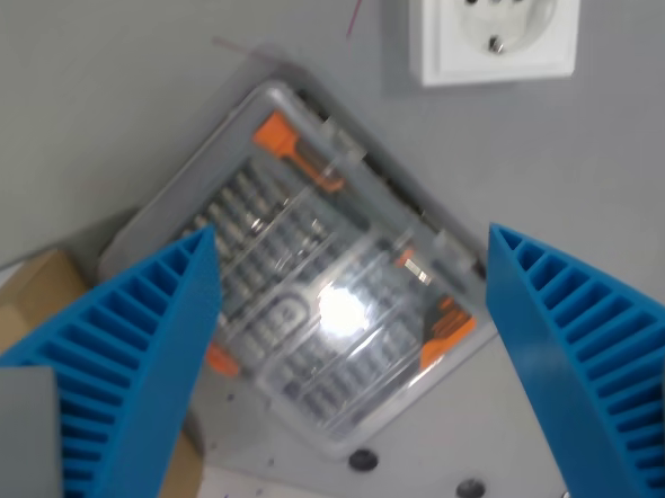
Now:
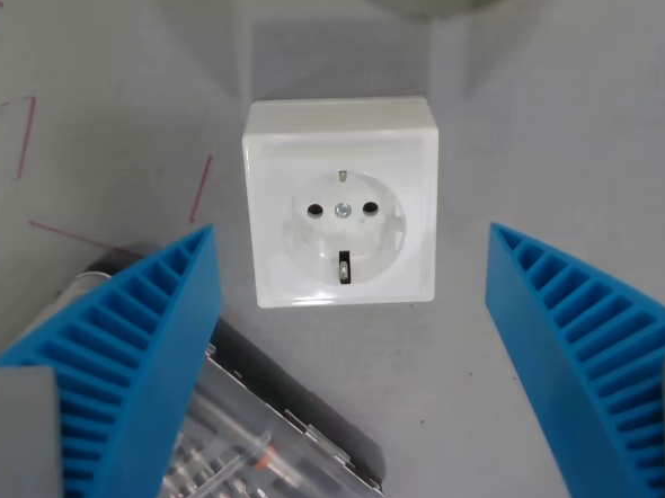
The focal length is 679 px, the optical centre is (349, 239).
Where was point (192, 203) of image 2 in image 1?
[349, 18]
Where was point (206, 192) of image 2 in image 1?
[363, 7]
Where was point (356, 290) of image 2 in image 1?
[508, 63]
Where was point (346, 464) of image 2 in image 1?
[472, 266]
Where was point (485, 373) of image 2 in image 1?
[596, 184]
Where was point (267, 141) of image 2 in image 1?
out of view
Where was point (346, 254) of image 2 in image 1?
[496, 38]
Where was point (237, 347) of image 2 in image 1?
[379, 160]
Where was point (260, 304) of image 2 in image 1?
[424, 82]
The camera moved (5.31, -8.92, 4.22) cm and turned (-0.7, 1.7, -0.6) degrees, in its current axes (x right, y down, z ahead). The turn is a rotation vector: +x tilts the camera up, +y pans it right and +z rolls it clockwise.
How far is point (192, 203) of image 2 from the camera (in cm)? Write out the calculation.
In image 1: (349, 18)
Lens distortion: small
Corrected for the turn = (349, 18) rotated by (0.7, -1.7, 0.6) degrees = (331, 9)
Disparity in y = 9 - 203 = -194 px
Pixels from centre = 9 - 239 = -230 px
Depth = (focal length * move down - pixels from centre * move ahead) / disparity = (679 * (-8.92) - (-230) * 4.22) / (-194) = (-6056.68 - (-970.6)) / (-194) = -5086.08 / (-194) = 26.2 cm
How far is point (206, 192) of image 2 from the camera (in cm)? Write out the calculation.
In image 1: (363, 7)
Lens distortion: small
Corrected for the turn = (363, 7) rotated by (0.7, -1.7, 0.6) degrees = (345, -2)
Disparity in y = -2 - 192 = -194 px
Pixels from centre = -2 - 239 = -241 px
Depth = (focal length * move down - pixels from centre * move ahead) / disparity = (679 * (-8.92) - (-241) * 4.22) / (-194) = (-6056.68 - (-1017.02)) / (-194) = -5039.66 / (-194) = 26.0 cm
